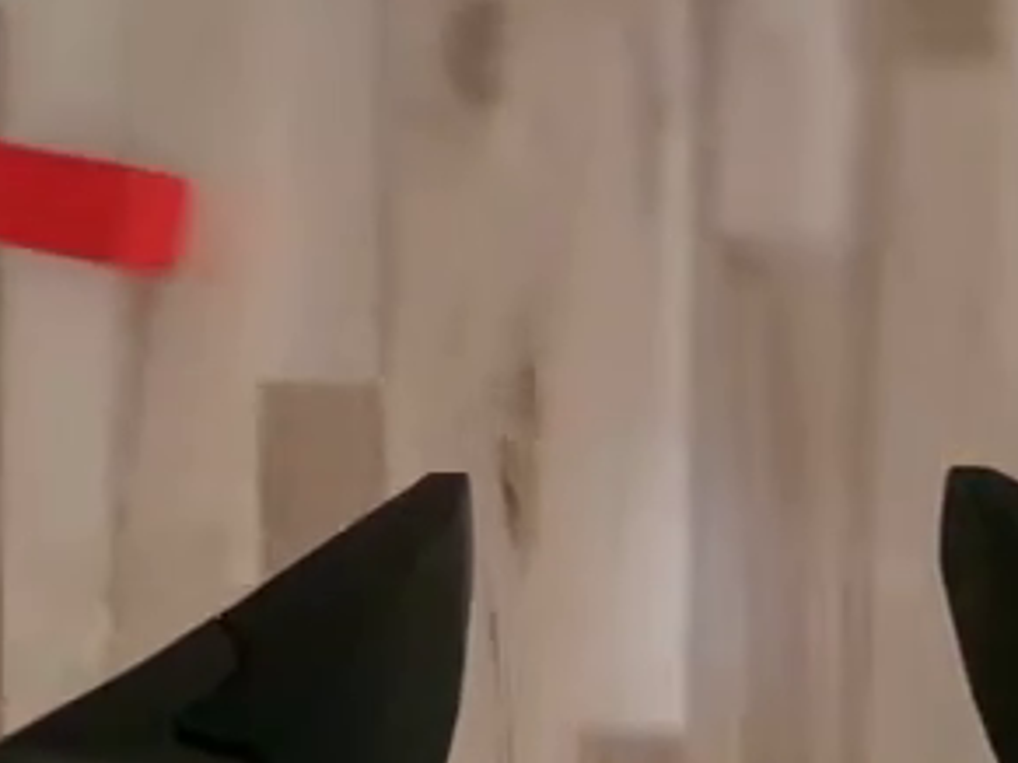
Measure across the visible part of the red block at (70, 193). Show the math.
Actual size ~ 2.7 cm
Opposite edges: (59, 252), (78, 159)
Size in pixels = sqrt((78 - 59)**2 + (252 - 159)**2) = 95 px
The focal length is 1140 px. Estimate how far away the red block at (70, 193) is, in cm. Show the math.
Distance from the camera = focal length * actual size / size in pixels = 1140 * 2.7 / 95 = 32.4 cm
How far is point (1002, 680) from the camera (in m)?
0.092
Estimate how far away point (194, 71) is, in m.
0.354
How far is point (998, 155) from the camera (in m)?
0.321
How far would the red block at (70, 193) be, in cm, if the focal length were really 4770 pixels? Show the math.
Distance from the camera = focal length * actual size / size in pixels = 4770 * 2.7 / 95 = 135.6 cm
